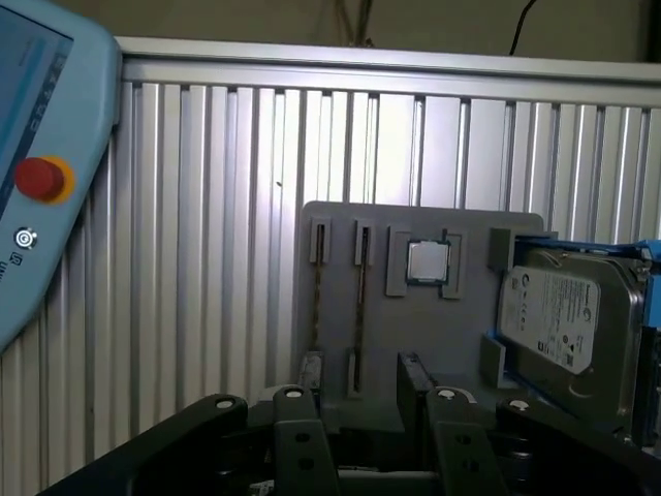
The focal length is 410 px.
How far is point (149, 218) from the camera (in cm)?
34.9
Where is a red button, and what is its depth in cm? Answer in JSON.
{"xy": [41, 179], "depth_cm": 29.5}
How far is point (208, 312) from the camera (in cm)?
35.6
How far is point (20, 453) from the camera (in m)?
0.362
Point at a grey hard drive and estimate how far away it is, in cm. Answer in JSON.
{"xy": [563, 321], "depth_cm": 25.8}
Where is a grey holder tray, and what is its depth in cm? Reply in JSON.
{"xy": [475, 342], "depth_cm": 35.3}
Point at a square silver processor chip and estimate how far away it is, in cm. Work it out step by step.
Position in the image: (429, 261)
Edges: (428, 241), (428, 282)
Span in pixels = 282 - 241 = 41 px
Real span: about 3.4 cm
Distance from the camera = focal length * real span / span in pixels = 410 * 3.4 / 41 = 34.0 cm
